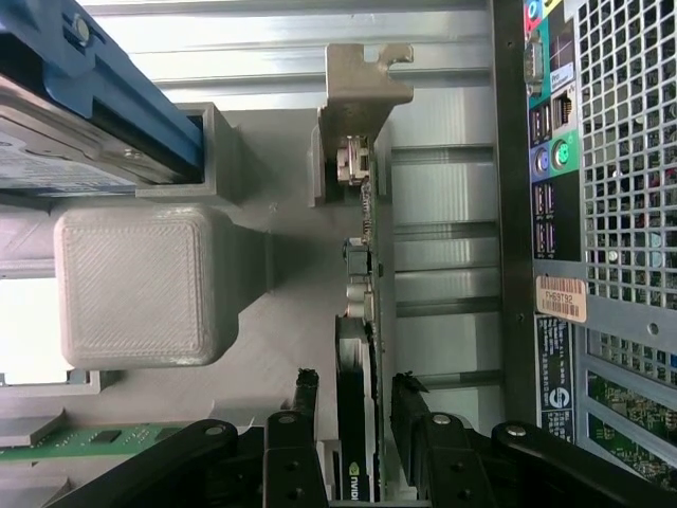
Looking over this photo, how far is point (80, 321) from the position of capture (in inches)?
2.75

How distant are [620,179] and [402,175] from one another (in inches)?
3.95

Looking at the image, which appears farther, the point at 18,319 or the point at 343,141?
the point at 18,319

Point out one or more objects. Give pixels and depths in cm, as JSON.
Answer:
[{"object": "gpu", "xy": [362, 307], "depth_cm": 14.3}]

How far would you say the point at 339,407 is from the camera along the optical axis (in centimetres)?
13.8

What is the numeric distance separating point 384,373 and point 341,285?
5.1 cm

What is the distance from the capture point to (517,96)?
7.84 inches

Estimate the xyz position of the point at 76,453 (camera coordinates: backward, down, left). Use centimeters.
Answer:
(-18.3, 8.6, 11.6)

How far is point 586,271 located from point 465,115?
10.1 cm

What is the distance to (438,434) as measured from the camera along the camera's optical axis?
0.312 ft

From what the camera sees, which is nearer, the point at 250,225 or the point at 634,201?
the point at 634,201

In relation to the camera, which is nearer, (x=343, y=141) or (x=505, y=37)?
(x=343, y=141)

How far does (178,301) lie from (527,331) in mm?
184

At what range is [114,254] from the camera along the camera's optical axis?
0.069 m

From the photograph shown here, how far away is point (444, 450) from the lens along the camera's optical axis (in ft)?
0.287

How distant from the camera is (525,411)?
20.8cm

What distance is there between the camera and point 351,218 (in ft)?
0.697

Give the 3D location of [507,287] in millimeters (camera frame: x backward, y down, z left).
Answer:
(-206, 14, -84)
